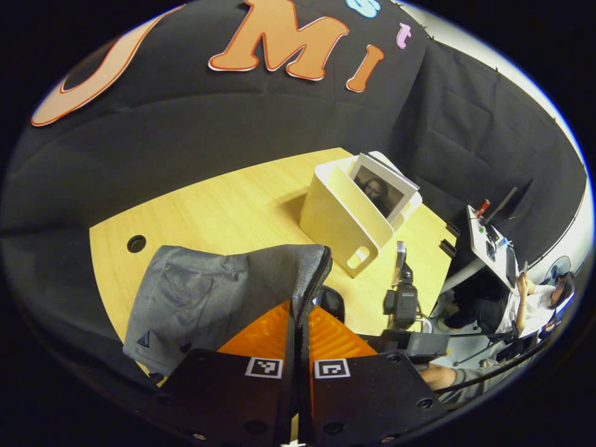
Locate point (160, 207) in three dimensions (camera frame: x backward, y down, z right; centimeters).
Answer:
(-46.6, -5.4, -38.9)

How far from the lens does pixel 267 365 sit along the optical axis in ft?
0.20

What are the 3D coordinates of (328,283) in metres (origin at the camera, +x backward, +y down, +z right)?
(-0.450, 0.162, 0.072)

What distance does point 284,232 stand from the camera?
0.52 m

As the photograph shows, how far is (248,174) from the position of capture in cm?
65.8

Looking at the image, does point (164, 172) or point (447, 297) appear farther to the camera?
point (447, 297)

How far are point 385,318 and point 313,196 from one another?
0.39 meters

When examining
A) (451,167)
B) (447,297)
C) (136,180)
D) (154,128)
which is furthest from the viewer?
(447,297)

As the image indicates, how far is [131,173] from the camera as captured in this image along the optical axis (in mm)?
357

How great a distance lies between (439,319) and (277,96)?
6.356 feet

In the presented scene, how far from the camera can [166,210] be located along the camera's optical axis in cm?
46.8

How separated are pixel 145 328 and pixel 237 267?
244mm

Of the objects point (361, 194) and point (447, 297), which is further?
point (447, 297)

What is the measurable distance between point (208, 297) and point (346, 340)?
1.059ft

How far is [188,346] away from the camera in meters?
0.24

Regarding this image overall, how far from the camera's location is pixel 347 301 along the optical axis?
0.43 metres

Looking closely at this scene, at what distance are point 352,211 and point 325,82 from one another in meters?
0.52

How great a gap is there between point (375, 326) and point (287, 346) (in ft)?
1.39

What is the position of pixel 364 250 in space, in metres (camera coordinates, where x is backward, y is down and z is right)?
(-0.465, 0.075, 0.164)

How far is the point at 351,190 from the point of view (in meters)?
0.47

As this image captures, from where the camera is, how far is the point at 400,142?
113.9 cm

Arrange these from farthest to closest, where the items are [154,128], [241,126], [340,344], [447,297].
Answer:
[447,297]
[241,126]
[154,128]
[340,344]
